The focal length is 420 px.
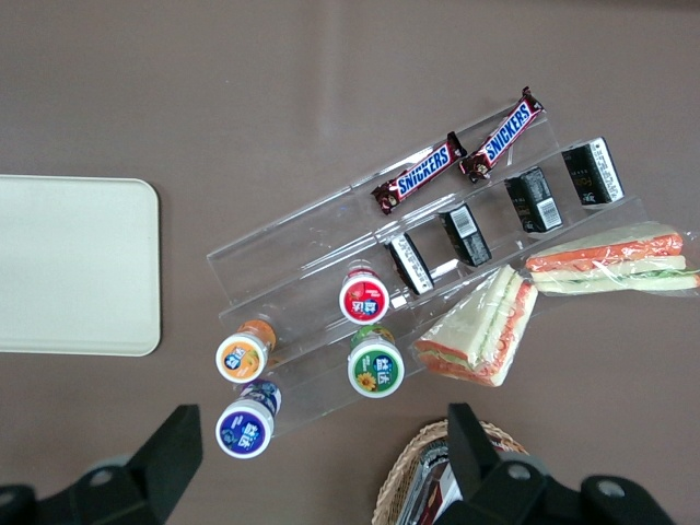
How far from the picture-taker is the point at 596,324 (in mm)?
633

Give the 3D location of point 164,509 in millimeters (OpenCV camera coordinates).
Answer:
(-51, 66, 112)

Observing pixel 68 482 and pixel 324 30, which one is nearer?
pixel 324 30

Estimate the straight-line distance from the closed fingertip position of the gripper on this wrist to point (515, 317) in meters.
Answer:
0.33

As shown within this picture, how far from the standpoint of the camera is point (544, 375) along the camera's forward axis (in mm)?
641

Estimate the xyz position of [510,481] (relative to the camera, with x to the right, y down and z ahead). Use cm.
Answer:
(3.4, 4.8, 9.2)

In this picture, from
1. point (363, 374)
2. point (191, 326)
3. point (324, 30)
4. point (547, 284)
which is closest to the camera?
point (363, 374)

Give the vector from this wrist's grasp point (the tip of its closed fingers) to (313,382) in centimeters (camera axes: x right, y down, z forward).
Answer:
(-5.3, 12.8, 48.7)

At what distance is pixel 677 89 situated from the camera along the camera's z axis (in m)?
0.60

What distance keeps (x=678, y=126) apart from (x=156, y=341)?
0.83 metres

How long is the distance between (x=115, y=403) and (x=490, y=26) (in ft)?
2.60

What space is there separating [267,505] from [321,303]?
1.112 feet

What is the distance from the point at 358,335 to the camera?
473mm

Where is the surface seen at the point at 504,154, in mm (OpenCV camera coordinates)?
(214, -155, 601)

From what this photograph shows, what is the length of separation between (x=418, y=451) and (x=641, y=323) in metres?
0.39

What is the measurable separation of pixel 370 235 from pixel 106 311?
415 millimetres

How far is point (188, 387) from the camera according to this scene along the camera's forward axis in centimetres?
64.6

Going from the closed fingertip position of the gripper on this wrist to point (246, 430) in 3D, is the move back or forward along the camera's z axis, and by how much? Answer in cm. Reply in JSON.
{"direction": "forward", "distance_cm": 25.9}

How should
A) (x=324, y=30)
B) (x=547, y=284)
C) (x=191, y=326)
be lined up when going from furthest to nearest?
(x=191, y=326) → (x=324, y=30) → (x=547, y=284)

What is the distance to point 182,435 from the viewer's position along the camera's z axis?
0.402 ft

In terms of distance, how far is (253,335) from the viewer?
1.587ft

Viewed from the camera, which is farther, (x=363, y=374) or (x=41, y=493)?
(x=41, y=493)

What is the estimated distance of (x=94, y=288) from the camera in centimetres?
63.2

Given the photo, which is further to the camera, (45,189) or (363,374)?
(45,189)

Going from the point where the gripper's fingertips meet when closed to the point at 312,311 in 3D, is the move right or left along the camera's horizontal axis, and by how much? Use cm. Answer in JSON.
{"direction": "left", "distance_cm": 5.4}

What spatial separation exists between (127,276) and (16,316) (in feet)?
0.60

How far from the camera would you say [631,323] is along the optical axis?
63.3 centimetres
